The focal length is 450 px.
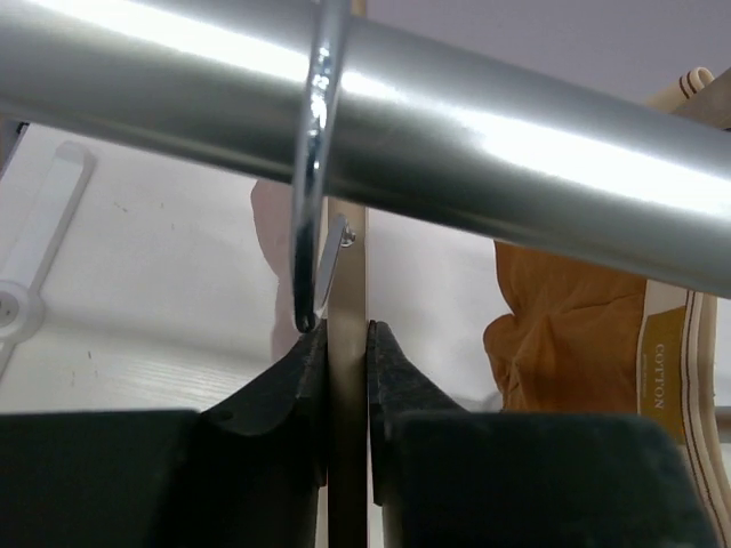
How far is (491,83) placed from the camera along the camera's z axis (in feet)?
0.264

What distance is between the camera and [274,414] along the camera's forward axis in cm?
7.4

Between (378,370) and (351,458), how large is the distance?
0.083ft

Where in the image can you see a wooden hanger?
(347, 263)

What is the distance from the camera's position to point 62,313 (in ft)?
1.480

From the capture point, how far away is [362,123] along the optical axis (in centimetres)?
7.6

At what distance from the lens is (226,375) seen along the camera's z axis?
46.5cm

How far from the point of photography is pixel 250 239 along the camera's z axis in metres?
0.509

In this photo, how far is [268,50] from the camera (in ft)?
0.238

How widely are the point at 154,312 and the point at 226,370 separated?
0.098m

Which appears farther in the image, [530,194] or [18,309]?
[18,309]

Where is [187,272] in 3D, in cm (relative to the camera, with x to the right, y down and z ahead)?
(-19.7, -0.9, 48.6)

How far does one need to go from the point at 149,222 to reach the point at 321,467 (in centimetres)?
46.5

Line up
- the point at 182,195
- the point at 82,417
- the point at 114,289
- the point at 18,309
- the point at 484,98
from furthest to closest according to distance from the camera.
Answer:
the point at 182,195, the point at 114,289, the point at 18,309, the point at 484,98, the point at 82,417

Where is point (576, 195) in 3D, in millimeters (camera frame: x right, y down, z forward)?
(40, -16, 85)

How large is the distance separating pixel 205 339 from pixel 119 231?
15.3cm

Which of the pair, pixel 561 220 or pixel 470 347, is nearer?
pixel 561 220

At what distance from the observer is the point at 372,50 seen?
0.076m
